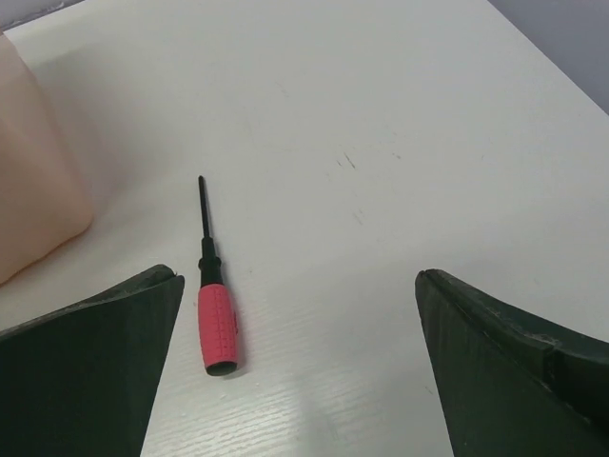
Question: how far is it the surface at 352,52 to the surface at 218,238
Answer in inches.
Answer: 8.3 in

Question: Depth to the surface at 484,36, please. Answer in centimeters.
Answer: 34.9 cm

